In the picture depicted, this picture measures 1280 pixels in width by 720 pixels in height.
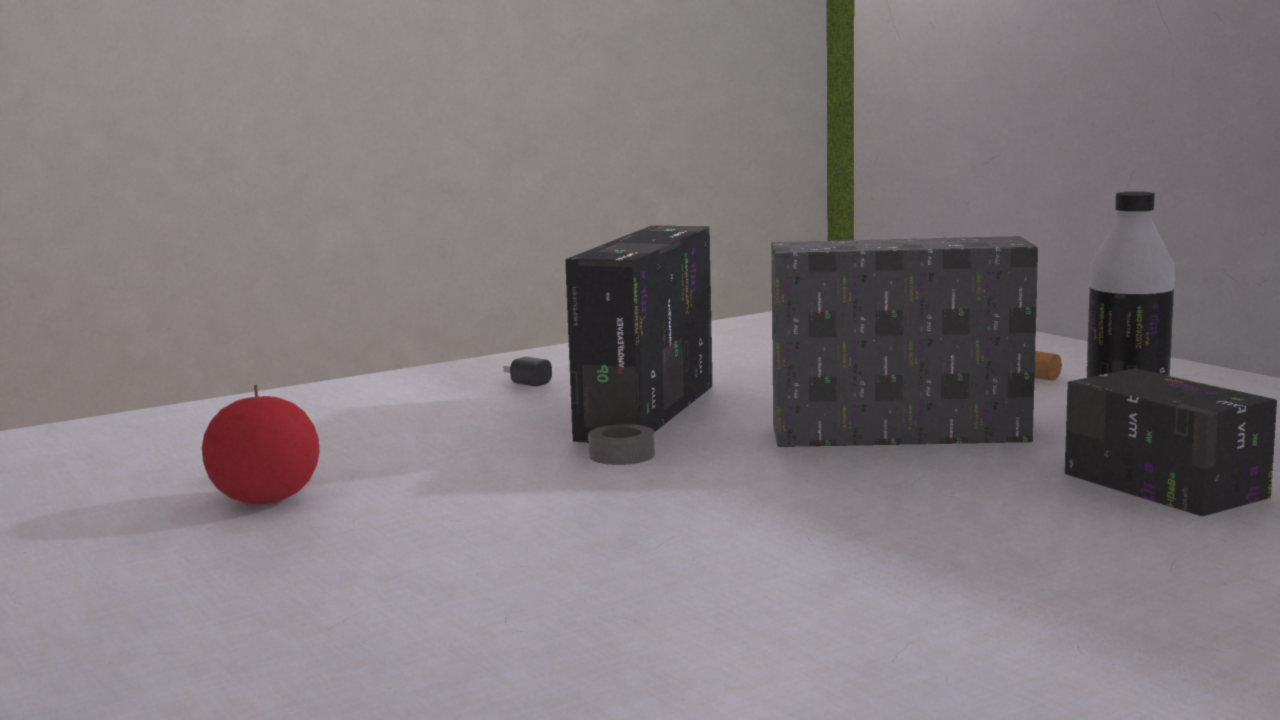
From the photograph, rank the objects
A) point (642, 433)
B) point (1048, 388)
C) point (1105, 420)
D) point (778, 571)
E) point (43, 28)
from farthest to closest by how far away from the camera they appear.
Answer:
1. point (43, 28)
2. point (1048, 388)
3. point (642, 433)
4. point (1105, 420)
5. point (778, 571)

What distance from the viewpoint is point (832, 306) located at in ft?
3.875

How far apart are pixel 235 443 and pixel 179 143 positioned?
2.548 m

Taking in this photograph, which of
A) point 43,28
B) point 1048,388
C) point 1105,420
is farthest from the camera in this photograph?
point 43,28

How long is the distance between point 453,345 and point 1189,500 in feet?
10.085

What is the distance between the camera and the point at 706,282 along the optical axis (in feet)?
4.541

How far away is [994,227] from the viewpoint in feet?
5.449

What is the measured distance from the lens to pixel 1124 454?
1059mm

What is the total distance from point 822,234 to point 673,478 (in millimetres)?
3693

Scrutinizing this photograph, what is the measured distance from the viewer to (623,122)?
4198 mm

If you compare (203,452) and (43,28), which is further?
(43,28)

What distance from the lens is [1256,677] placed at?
761mm

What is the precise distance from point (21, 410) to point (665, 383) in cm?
244.4

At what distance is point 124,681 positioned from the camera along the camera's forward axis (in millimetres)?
797

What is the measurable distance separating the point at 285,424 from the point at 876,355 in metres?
0.459

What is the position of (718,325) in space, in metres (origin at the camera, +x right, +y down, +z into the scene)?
(0.090, -0.040, 1.716)

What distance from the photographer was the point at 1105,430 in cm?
107.1

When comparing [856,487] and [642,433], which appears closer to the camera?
[856,487]

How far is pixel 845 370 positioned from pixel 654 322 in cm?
16.6

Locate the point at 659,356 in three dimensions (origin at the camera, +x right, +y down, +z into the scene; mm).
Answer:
(16, -3, 1264)

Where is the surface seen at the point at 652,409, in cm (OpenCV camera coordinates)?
(1.0, 4.1, 125.3)

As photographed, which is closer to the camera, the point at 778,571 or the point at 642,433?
the point at 778,571

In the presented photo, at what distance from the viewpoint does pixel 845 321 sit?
1183mm
